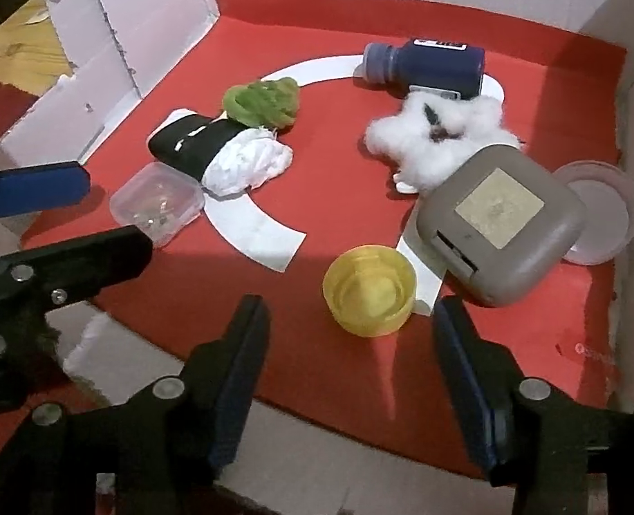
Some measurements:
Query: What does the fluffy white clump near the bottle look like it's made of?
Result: Cotton or a similar fluffy fibre
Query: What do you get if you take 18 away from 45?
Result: 27
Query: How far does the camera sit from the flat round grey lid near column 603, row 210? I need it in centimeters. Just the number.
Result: 13.5
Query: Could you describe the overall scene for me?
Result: Several small items, including a dark blue bottle, a grey case, a yellow cup-like piece and some white wads, are spread over a red surface with white curved strips on it. Pale cardboard-like walls rise around the edges. Black gripper parts reach in from the bottom and left.
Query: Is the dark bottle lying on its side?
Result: Yes, the dark bottle is lying on its side.
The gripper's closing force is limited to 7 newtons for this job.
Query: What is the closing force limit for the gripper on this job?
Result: The closing force limit is 7 newtons.
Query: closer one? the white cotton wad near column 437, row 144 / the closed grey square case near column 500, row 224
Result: closed grey square case
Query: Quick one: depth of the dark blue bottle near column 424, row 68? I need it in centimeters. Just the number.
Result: 17.6
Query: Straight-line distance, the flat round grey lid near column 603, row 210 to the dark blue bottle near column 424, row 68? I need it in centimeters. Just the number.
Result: 10.1
